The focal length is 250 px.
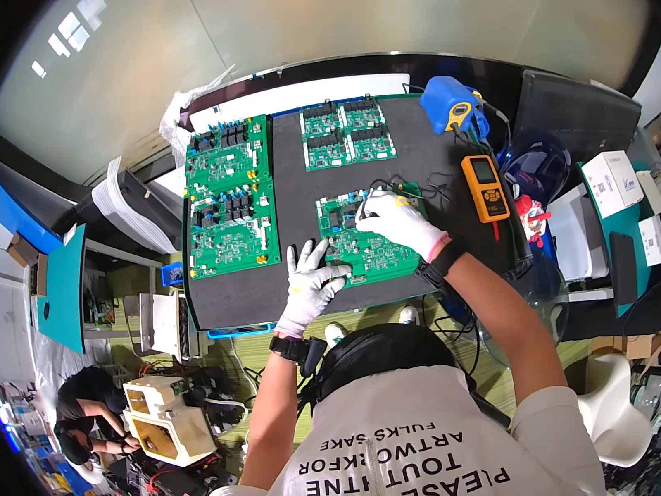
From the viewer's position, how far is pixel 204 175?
1.610ft

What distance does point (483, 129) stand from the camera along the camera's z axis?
526 mm

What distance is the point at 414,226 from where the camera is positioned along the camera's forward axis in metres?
0.328

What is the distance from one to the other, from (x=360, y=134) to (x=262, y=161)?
214 millimetres

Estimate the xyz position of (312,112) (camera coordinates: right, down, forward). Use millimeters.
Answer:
(-47, -312, 528)

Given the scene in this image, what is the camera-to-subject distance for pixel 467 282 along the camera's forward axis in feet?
0.948

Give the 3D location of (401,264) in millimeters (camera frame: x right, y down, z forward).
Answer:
(126, 29, 438)

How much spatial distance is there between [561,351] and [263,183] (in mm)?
1605

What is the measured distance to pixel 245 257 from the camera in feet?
1.532

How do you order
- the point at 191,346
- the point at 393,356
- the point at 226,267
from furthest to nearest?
1. the point at 191,346
2. the point at 226,267
3. the point at 393,356

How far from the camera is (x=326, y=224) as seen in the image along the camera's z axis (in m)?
0.462

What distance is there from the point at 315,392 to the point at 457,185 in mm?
483

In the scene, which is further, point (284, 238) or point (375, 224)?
point (284, 238)

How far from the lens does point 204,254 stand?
1.572 ft

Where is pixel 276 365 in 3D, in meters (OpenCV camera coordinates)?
(-0.083, 0.174, 0.345)

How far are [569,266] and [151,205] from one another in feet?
7.048

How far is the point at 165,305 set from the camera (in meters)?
1.011

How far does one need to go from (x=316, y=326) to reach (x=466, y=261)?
1.081 meters

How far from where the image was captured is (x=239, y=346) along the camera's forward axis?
130.7 centimetres

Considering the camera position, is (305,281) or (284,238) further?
(284,238)

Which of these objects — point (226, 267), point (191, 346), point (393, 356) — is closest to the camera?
point (393, 356)

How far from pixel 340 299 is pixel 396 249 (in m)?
0.134

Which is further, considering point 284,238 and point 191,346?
point 191,346
